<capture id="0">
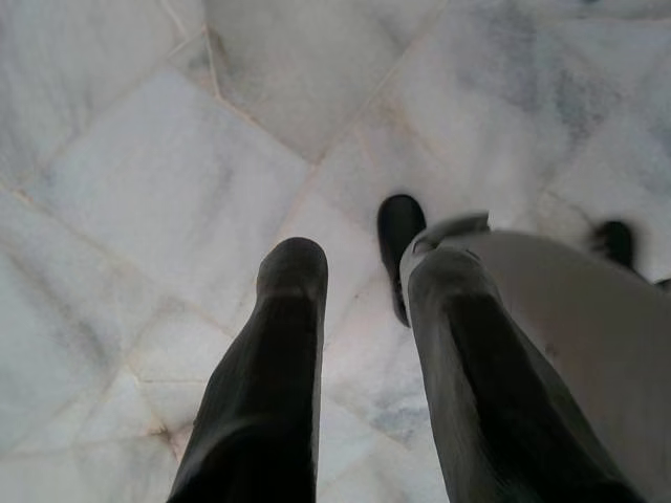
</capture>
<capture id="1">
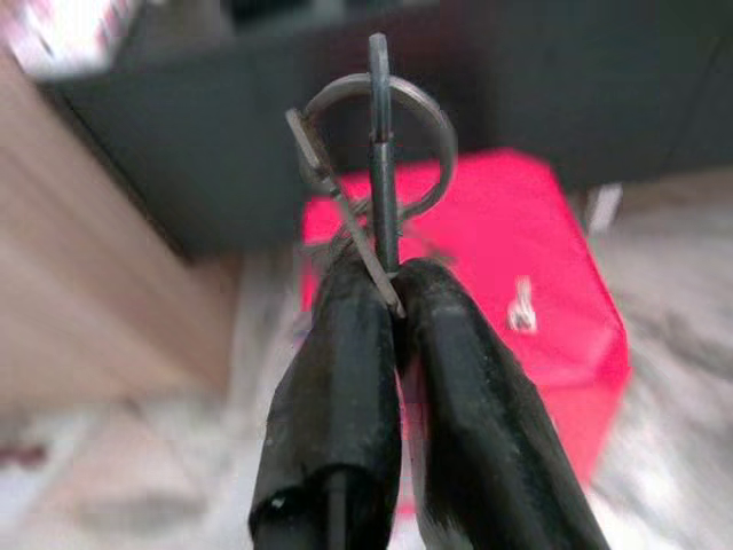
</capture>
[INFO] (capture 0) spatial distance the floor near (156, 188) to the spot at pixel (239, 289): 189 millimeters
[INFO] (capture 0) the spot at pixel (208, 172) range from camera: 611 millimeters
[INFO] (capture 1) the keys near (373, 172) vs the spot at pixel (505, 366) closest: The spot at pixel (505, 366)
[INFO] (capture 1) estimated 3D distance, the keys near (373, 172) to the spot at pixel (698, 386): 859 millimeters
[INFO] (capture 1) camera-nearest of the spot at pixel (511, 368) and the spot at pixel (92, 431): The spot at pixel (511, 368)
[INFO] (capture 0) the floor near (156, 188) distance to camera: 619 millimeters
